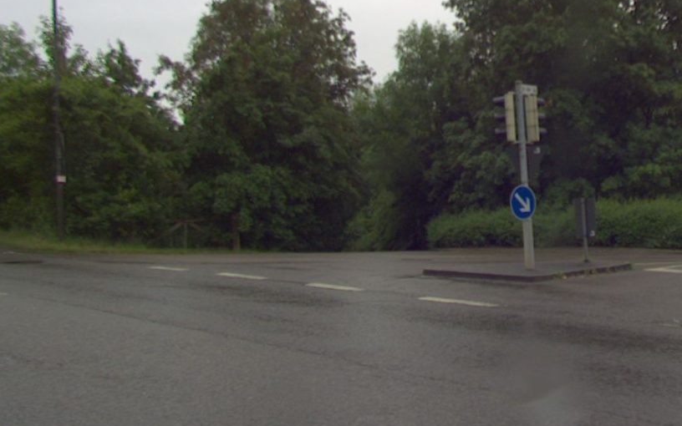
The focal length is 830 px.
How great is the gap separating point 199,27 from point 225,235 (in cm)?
1781

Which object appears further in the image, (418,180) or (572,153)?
(418,180)

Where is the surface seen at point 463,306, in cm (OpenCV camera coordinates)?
(169, 126, 1150)

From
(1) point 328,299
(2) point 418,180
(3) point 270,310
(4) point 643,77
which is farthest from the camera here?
(2) point 418,180

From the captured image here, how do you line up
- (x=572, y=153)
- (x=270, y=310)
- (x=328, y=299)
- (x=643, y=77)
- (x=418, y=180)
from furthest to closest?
1. (x=418, y=180)
2. (x=572, y=153)
3. (x=643, y=77)
4. (x=328, y=299)
5. (x=270, y=310)

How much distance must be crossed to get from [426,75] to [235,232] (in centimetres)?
1075

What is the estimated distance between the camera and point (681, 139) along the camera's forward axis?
2849 centimetres

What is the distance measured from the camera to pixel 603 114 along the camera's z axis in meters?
29.2

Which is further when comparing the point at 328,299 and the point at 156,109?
the point at 156,109

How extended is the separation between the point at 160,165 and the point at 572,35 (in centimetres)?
1474

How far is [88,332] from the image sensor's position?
10399 millimetres

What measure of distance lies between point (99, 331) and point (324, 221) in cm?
2484

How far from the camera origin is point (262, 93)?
31.7 meters

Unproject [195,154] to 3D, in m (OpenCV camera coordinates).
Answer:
(-4.78, -1.92, 29.82)

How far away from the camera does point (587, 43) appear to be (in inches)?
1143

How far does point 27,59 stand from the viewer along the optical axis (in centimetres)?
3527

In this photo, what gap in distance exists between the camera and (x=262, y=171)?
100 ft

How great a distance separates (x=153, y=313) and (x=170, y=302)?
134cm

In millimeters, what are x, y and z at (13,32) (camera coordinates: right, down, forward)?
(-14068, -7774, 40194)

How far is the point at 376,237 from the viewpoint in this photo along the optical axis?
2293 inches

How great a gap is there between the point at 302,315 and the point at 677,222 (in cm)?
1801

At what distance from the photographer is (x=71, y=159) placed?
2815cm

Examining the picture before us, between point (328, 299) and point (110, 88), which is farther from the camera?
point (110, 88)
